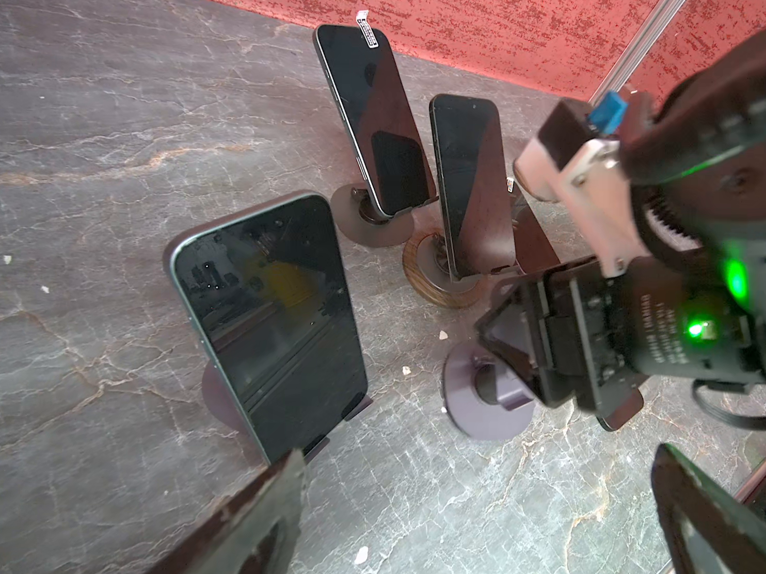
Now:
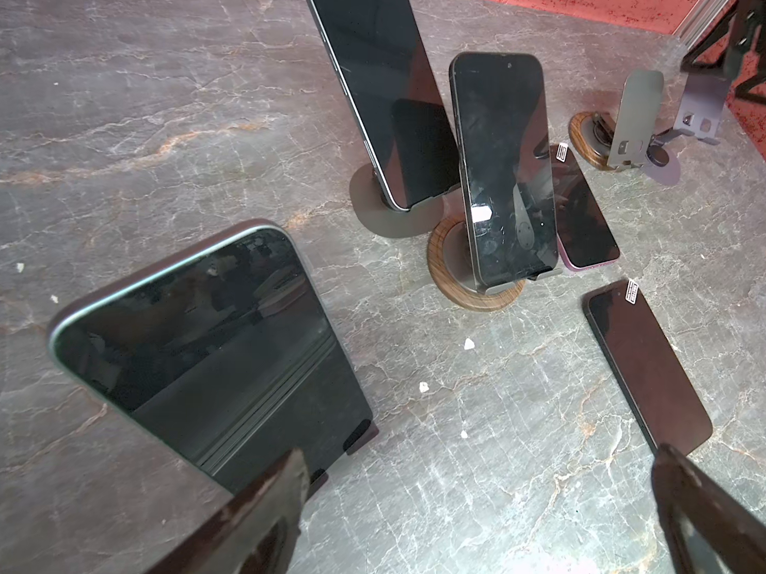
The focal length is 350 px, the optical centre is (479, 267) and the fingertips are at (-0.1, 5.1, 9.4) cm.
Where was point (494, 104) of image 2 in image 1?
[464, 134]
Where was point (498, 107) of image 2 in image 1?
[466, 136]
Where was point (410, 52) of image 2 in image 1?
[391, 94]
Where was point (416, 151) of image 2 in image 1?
[395, 172]
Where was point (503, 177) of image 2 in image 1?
[472, 191]
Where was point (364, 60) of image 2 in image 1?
[356, 96]
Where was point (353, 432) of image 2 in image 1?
[350, 402]
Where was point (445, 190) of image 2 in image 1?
[420, 204]
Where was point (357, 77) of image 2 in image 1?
[352, 107]
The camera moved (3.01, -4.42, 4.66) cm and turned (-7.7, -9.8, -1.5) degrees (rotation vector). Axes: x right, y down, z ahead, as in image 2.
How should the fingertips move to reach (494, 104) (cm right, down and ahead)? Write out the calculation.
Match in image 1: (464, 134)
Lens distortion: small
Corrected for the turn = (464, 134) rotated by (7.7, 9.8, 1.5) degrees = (530, 76)
Shift in x = 530 - 494 = 36 px
Pixels from centre = 530 - 479 = 51 px
Depth = (focal length × move right - pixels from centre × move ahead) / shift = (350 × 3.01 - 51 × 4.66) / 36 = (1053.5 - 237.66) / 36 = 815.84 / 36 = 22.7 cm
Right of the camera ≈ 1.0 cm
Down from the camera ≈ -9.9 cm
From the fingertips = (right, down, depth) - fingertips = (1.0, -9.9, 22.7) - (-0.1, 5.1, 9.4) = (1.1, -15.0, 13.3) cm
Is that point where the fingertips would close? no
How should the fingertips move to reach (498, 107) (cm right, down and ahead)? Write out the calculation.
Match in image 1: (466, 136)
Lens distortion: small
Corrected for the turn = (466, 136) rotated by (7.7, 9.8, 1.5) degrees = (532, 78)
Shift in x = 532 - 498 = 34 px
Pixels from centre = 532 - 479 = 53 px
Depth = (focal length × move right - pixels from centre × move ahead) / shift = (350 × 3.01 - 53 × 4.66) / 34 = (1053.5 - 246.98) / 34 = 806.52 / 34 = 23.7 cm
Right of the camera ≈ 1.3 cm
Down from the camera ≈ -10.1 cm
From the fingertips = (right, down, depth) - fingertips = (1.3, -10.1, 23.7) - (-0.1, 5.1, 9.4) = (1.4, -15.2, 14.3) cm
Is that point where the fingertips would close? no
